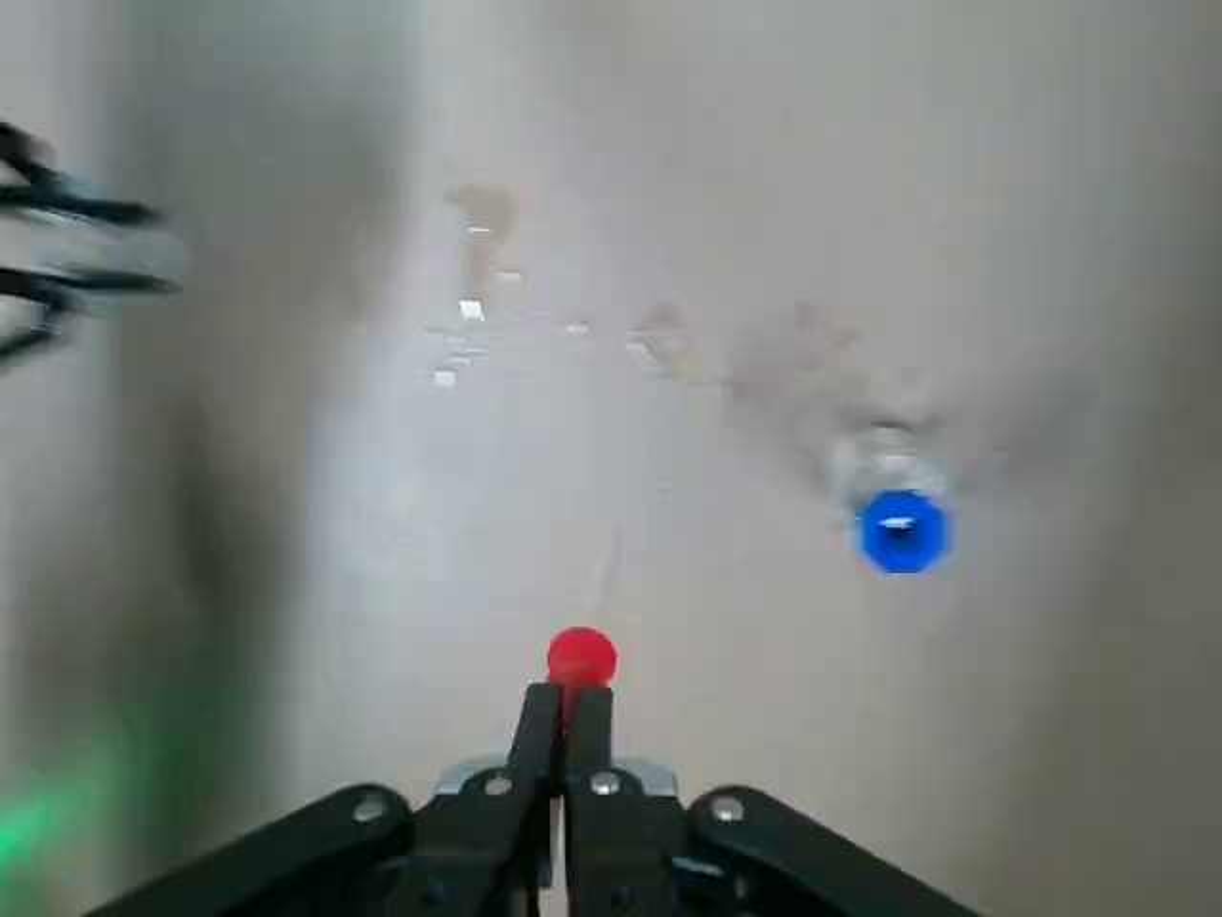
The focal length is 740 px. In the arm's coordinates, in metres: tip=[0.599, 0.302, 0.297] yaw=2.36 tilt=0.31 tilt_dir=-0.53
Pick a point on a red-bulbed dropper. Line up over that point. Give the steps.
Red-bulbed dropper: at (583, 656)
Spot straight below the gripper: (751, 463)
Gap right in the image ≈ -0.004 m
Gap up in the image ≈ 0.007 m (as if seen from straight overhead; perspective puts the point's pixel below the landing spot)
Image right, in the arm's axes = (cos(yaw), sin(yaw)) = (cos(2.36), sin(2.36)) = (-0.710, 0.704)
Image up, in the arm's axes = (-sin(yaw), cos(yaw)) = (-0.704, -0.710)
Move = gap right · image right + gap up · image up = -0.004 · (-0.710, 0.704) + 0.007 · (-0.704, -0.710) = (-0.002, -0.008) m
Goal = tip + move = (0.599, 0.302) + (-0.002, -0.008) = (0.597, 0.294) m
Distance to move = √((-0.002)² + (-0.008)²) = 0.008 m
Lined up already (within 0.02 m)? 0.008 < 0.02, so yes
